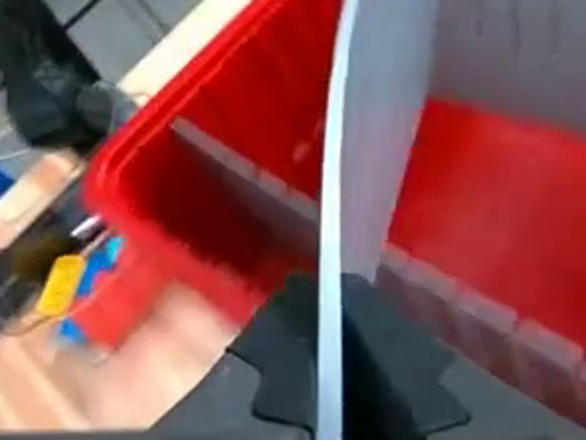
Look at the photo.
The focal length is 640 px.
1. Which is nearest the camera out of point (202, 131) and point (282, 203)?
(1) point (282, 203) (2) point (202, 131)
(1)
2. Which is nearest the camera out of point (208, 106) and point (392, 439)?
(1) point (208, 106) (2) point (392, 439)
(2)
3. Which is nearest the camera out of point (139, 40) and point (16, 399)?
(1) point (16, 399) (2) point (139, 40)
(1)
4. Is point (303, 308) less than 5.1 centimetres from the camera?
(1) Yes (2) No
(2)
5. How far apart, point to point, are point (202, 131) and point (392, 439)?
(1) 44 centimetres (2) 29 centimetres (3) 68 centimetres
(1)
6. Distance from point (139, 40) to point (282, 203)?
(1) 222 centimetres (2) 139 centimetres
(1)
